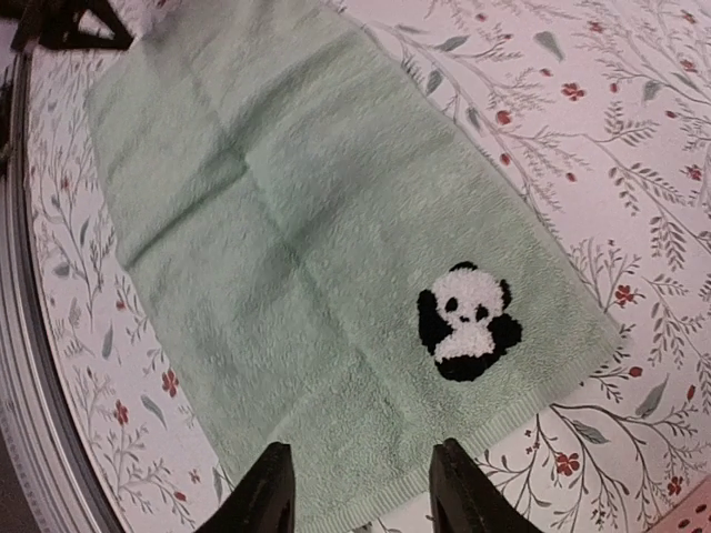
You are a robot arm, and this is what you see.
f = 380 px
Prompt: If each half of the frame held a separate inventory, which half's inventory, left or right, would contain the panda?
Response: right

Prompt: Could a small rightward step, from the camera's view, help line the gripper up with the panda?
Response: yes

